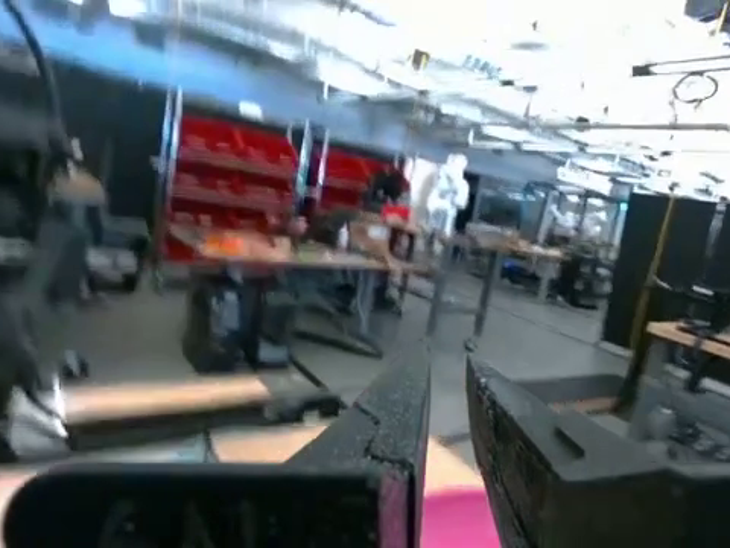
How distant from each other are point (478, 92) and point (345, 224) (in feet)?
7.77

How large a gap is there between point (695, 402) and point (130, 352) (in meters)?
3.04

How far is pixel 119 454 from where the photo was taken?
1.943 feet

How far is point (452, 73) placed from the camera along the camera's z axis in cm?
494.6

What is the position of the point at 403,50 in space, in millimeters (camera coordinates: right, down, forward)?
(371, -2106, 4633)

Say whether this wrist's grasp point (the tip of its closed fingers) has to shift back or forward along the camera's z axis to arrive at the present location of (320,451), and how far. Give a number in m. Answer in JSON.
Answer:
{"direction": "back", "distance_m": 0.045}

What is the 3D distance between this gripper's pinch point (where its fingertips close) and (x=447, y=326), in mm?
4469

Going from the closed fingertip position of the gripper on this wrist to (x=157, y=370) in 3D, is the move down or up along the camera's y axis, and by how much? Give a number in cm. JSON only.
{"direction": "down", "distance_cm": 50.9}

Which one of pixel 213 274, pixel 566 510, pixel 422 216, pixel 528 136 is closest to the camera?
pixel 566 510

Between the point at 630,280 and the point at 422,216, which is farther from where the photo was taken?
the point at 630,280

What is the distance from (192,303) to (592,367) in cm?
316.0

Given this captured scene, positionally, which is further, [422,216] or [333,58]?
[333,58]

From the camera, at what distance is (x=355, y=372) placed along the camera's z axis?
318.5 centimetres

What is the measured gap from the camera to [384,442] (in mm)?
64

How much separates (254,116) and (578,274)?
3.80m

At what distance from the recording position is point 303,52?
4561 mm

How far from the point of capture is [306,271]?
147.51 inches

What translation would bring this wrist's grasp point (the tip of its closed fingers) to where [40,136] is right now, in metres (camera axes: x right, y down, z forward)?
(-0.238, -0.113, 0.238)

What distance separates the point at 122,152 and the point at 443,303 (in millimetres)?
2811

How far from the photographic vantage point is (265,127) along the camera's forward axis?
4.34 m

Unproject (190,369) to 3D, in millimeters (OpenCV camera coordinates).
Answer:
(-982, 538, 2835)

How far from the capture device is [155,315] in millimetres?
3495

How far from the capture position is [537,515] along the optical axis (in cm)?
6.2

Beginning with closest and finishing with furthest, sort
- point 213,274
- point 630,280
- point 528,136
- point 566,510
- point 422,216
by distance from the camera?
point 566,510 < point 213,274 < point 422,216 < point 630,280 < point 528,136

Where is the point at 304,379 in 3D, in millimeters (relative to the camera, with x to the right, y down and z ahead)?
(-355, 632, 2967)

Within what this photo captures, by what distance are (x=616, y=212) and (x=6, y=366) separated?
5.67 m

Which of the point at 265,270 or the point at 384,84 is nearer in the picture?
the point at 265,270
